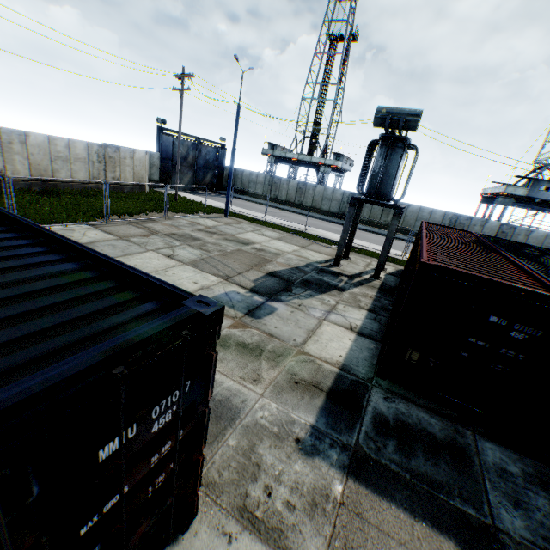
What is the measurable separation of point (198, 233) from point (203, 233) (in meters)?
0.27

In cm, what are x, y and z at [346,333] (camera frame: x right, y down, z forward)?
(218, 179, 835)

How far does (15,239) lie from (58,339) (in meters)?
2.33

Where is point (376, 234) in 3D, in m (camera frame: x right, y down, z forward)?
(10.90, -4.37, 29.42)

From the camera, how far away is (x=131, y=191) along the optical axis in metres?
24.0

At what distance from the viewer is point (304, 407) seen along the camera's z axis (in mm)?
5398

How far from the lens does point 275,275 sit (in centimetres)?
1186

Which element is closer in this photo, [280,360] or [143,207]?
[280,360]

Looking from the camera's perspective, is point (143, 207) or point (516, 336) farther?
point (143, 207)

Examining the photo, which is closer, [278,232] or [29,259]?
[29,259]

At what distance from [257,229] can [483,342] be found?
1582 cm

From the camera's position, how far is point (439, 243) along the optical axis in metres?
9.22

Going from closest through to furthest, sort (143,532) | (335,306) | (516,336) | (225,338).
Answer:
(143,532), (516,336), (225,338), (335,306)

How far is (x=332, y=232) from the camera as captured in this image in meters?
25.4

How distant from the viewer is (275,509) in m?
3.70

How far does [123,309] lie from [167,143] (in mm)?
32338

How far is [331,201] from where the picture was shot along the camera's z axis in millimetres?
34000

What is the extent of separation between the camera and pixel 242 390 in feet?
18.1

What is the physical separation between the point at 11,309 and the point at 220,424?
3.70 metres

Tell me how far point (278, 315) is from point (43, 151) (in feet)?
65.5

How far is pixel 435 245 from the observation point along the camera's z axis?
8.70 m

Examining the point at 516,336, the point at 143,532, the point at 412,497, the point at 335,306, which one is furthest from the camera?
the point at 335,306

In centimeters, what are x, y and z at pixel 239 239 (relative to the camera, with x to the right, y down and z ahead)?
(-212, -212, 1633)
